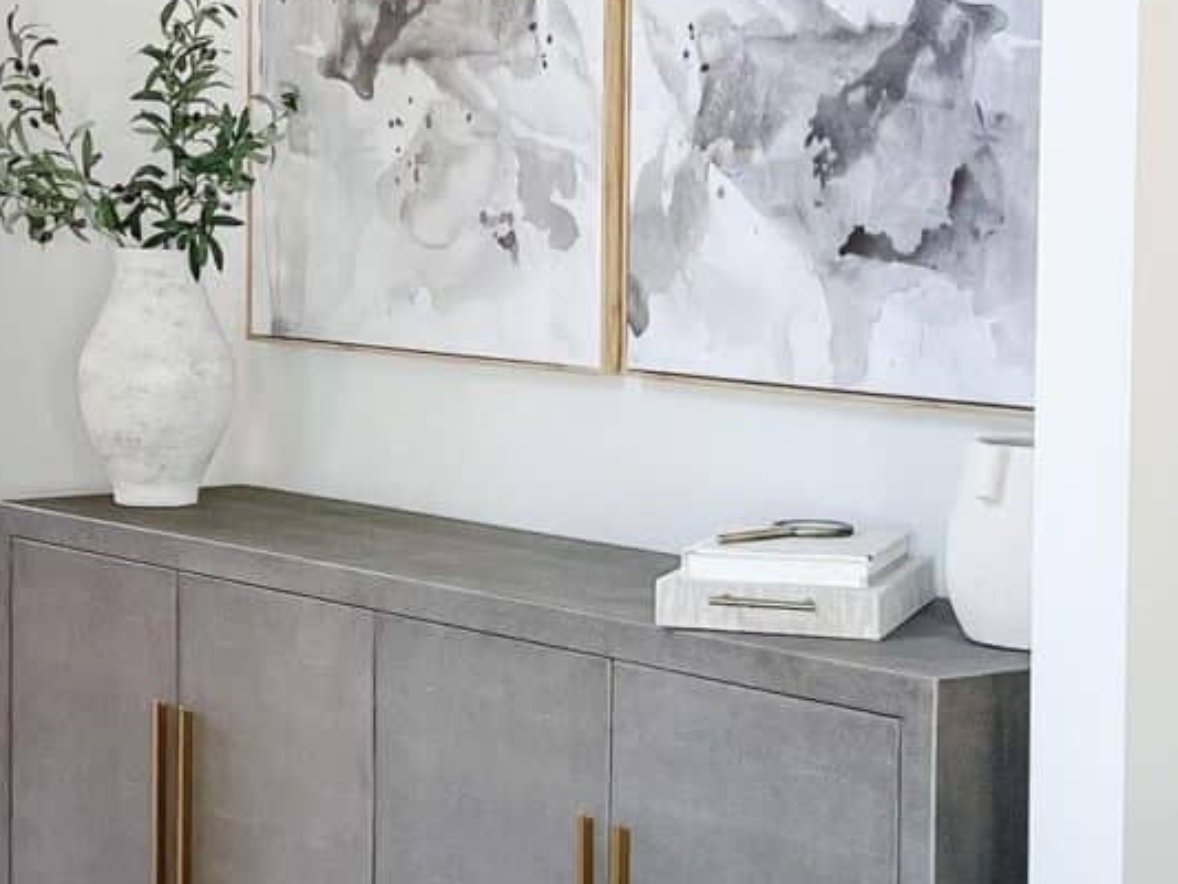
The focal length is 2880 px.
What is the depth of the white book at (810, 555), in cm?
315.2
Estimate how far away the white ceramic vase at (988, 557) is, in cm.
307.4
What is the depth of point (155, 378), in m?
4.28
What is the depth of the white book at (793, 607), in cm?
313.1
